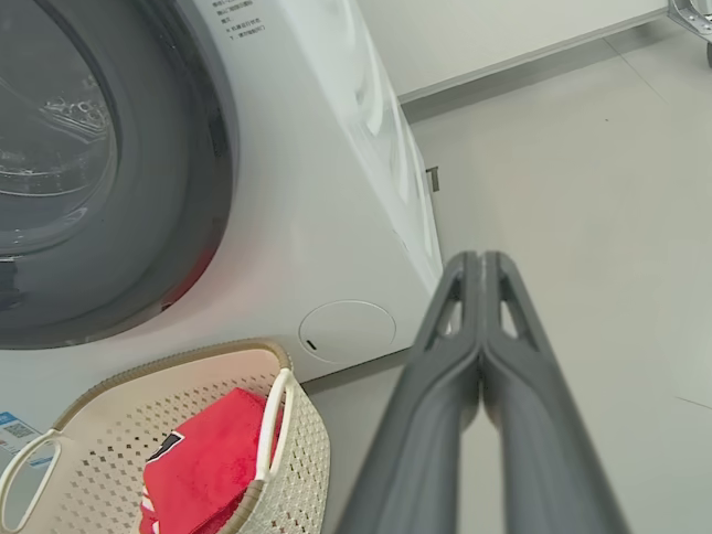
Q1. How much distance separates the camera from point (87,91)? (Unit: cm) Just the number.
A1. 50.6

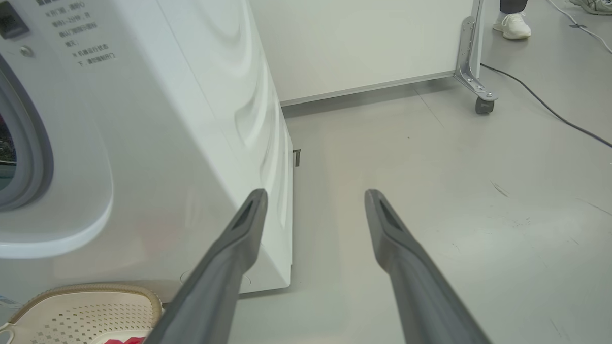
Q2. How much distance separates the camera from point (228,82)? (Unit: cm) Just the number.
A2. 33.7

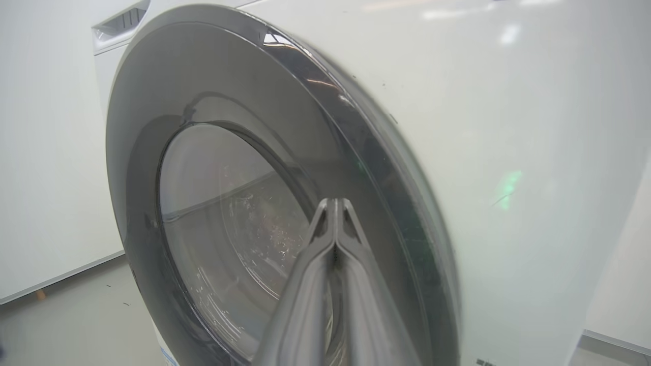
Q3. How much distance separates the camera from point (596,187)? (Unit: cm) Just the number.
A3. 11.5

